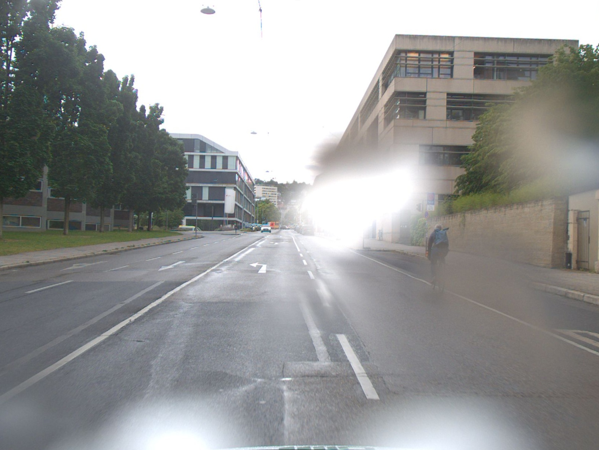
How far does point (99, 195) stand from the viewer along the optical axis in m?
53.7

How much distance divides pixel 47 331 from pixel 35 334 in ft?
0.65

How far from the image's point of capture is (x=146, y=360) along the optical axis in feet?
22.4

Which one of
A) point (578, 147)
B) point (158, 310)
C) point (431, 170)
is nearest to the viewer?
point (158, 310)

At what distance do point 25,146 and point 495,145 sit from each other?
2702 cm

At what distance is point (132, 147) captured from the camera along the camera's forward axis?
57.0 m

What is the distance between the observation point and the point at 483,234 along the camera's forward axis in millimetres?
31234

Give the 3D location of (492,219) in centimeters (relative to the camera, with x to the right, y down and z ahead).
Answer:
(956, -28, 3005)

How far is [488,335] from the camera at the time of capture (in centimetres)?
882

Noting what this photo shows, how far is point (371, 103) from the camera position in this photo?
230 feet

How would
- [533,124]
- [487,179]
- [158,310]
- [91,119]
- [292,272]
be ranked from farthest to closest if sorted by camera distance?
[91,119] → [487,179] → [533,124] → [292,272] → [158,310]

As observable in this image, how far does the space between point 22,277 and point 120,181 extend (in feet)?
125

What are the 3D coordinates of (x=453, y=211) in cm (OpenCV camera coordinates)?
(977, -81, 3848)

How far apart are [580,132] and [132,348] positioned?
84.6 ft

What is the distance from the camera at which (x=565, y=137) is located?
2942 centimetres

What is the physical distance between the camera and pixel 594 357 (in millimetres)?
7515

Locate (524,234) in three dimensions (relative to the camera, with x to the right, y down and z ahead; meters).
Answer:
(9.62, 0.40, 25.93)

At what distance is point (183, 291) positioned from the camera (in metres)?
13.3

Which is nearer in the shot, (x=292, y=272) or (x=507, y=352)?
(x=507, y=352)

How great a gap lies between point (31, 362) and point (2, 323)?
320 cm

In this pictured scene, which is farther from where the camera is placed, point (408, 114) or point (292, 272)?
point (408, 114)

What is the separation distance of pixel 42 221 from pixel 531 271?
135ft

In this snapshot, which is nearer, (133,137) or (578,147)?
(578,147)
